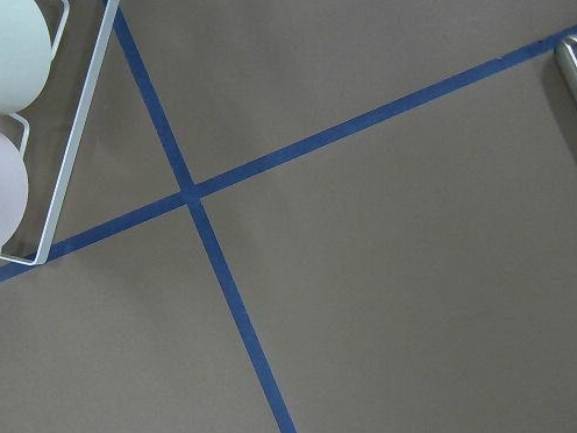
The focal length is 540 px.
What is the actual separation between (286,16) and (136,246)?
0.625 feet

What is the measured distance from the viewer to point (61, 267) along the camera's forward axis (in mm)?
376

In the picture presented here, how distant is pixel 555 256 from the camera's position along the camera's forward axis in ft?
1.204

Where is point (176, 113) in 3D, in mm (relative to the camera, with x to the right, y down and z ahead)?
(-78, -72, 379)

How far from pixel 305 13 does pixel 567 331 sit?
28.4 centimetres

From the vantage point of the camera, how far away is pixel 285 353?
36.9cm

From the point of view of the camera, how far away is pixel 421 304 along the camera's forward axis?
36.8cm

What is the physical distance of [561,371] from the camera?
0.363 m

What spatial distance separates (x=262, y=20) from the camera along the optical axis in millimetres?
381

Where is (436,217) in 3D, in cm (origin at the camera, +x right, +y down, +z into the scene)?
(10.2, 0.0, 37.1)

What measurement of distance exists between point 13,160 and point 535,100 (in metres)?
0.331

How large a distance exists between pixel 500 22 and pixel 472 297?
7.56 inches

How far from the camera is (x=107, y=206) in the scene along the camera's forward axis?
377 millimetres

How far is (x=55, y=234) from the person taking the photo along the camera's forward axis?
14.83 inches

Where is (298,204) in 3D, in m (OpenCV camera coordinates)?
(0.007, -0.008, 0.374)

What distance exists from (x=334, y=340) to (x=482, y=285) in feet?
0.354

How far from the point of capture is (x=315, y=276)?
371mm

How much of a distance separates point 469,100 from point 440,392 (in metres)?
0.202
